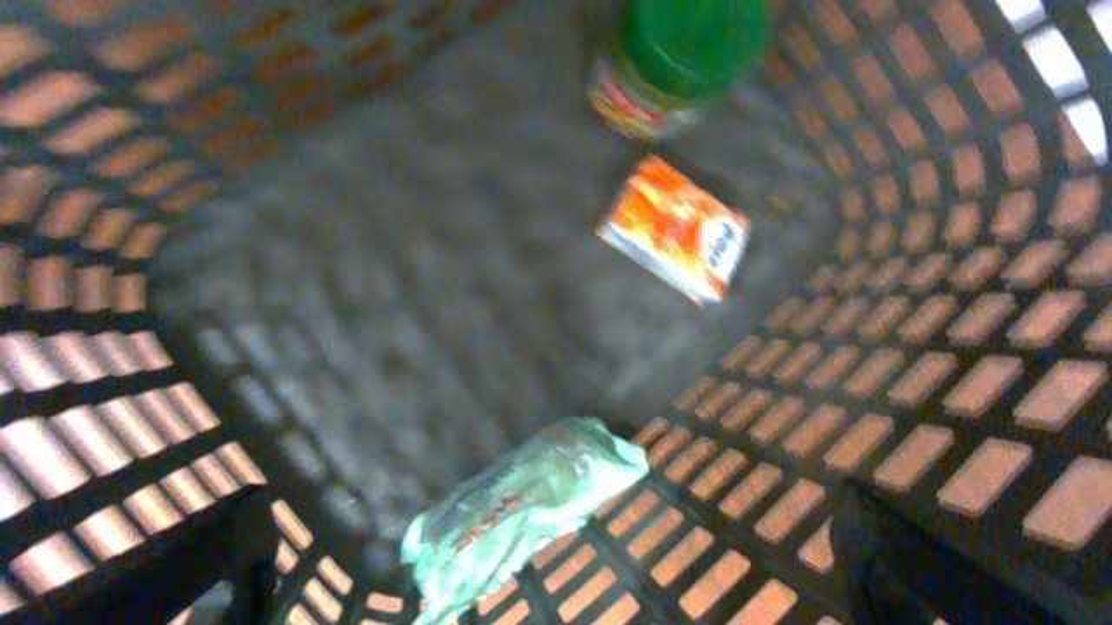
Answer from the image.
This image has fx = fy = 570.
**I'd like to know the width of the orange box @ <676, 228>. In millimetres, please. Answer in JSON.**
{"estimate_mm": 55}

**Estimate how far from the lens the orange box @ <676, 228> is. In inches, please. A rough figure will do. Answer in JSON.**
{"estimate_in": 12}

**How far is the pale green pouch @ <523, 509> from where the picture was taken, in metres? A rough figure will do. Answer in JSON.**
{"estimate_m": 0.25}

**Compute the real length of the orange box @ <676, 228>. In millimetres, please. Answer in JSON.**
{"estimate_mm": 78}

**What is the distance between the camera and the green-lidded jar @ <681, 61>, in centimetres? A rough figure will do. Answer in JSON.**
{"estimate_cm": 26}

